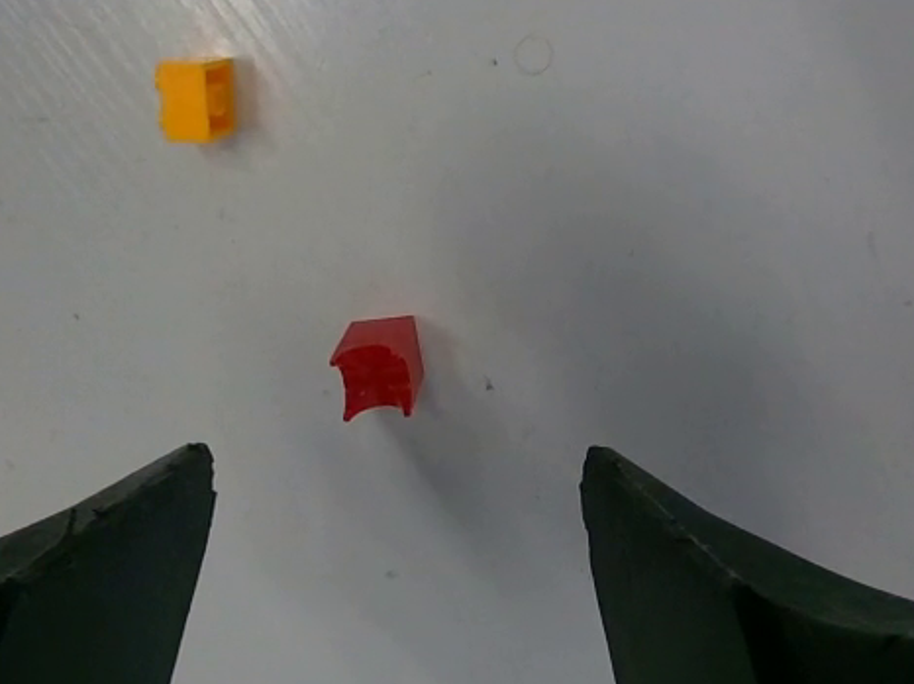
Operator: Sweeping a sheet leftward across the whole view, which ends up covered last: the red curved lego near [377, 367] or the orange lego near [197, 98]?
Robot: the orange lego
Operator: Suppose the red curved lego near [377, 367] leans over sideways onto the orange lego near [197, 98]. Which side of the red curved lego near [377, 367] should be propped, right or left, camera's view?
Robot: left
Operator: Would a line sliding down from the top of the photo reach the orange lego near [197, 98] before the red curved lego near [377, 367]?
Robot: yes
